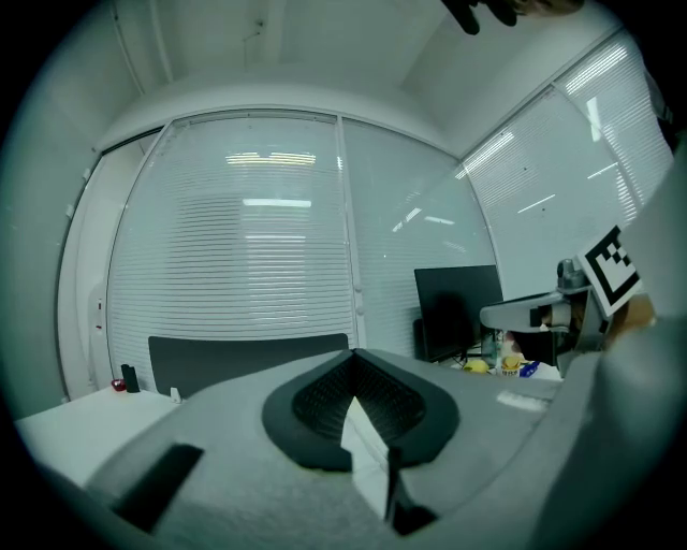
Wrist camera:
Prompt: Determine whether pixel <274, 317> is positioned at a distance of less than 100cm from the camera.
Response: yes

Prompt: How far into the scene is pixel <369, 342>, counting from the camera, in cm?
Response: 64.0

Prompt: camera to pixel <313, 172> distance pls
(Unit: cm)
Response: 73.1

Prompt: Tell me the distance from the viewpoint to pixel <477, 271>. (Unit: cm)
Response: 68.7

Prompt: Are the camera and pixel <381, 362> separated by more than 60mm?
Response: yes

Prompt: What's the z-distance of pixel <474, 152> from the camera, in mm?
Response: 1062

